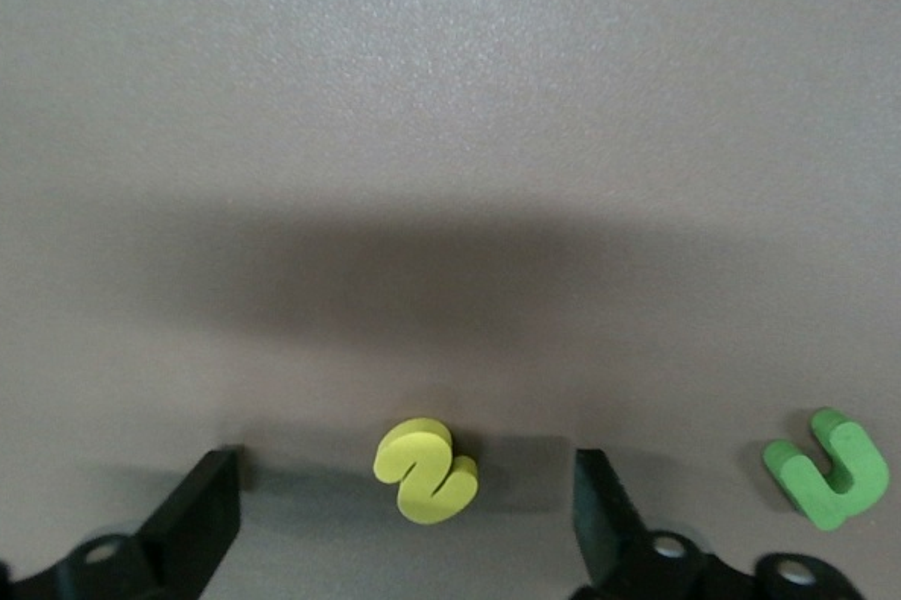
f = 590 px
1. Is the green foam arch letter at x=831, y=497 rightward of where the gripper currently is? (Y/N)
Y
